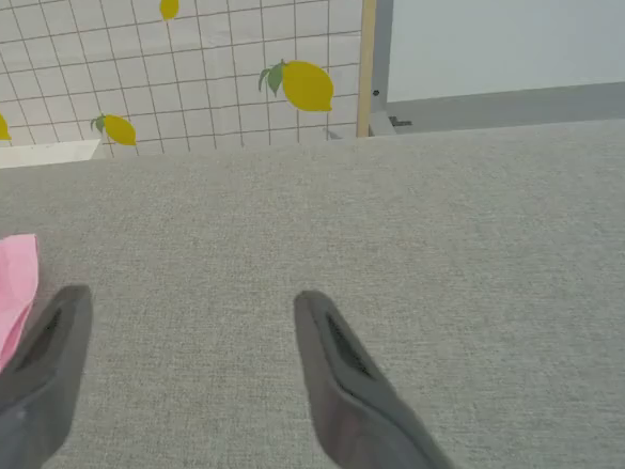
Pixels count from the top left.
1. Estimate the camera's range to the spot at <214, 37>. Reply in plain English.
Around 830 millimeters.
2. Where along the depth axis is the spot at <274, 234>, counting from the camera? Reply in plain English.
That's 315 millimeters.
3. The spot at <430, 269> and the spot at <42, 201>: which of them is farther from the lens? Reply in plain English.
The spot at <42, 201> sits farther back.
